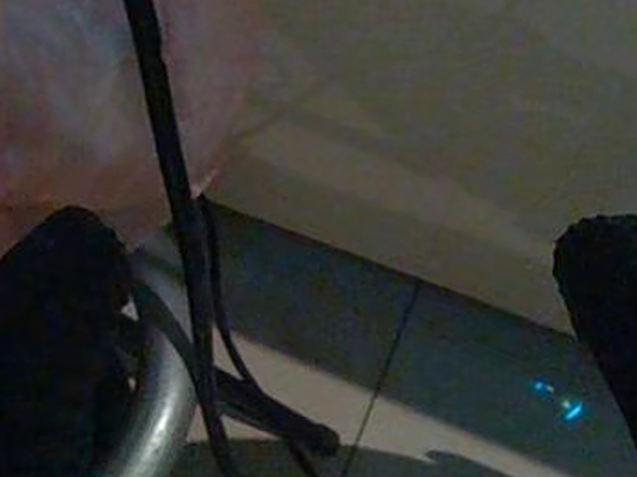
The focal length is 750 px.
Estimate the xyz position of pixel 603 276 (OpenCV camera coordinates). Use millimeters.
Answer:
(36, 5, 96)

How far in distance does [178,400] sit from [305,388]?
40.5 centimetres

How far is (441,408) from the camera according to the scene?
0.62 m

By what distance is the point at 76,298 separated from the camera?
0.09 metres

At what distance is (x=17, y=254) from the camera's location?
0.291 ft

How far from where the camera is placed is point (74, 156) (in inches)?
7.31

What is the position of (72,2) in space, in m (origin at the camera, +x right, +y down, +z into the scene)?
(-0.057, -0.054, 0.165)

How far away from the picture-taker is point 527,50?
0.33 meters

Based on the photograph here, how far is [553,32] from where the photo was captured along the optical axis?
1.026 ft

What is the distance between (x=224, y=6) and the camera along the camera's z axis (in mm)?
186

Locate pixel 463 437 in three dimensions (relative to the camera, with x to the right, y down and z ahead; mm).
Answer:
(116, 161, 609)

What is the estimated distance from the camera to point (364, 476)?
0.61 metres

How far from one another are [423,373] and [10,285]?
1.854 ft

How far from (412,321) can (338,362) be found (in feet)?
0.23

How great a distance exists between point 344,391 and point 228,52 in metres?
0.47

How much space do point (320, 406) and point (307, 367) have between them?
0.03 metres

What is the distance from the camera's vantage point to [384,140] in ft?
1.59
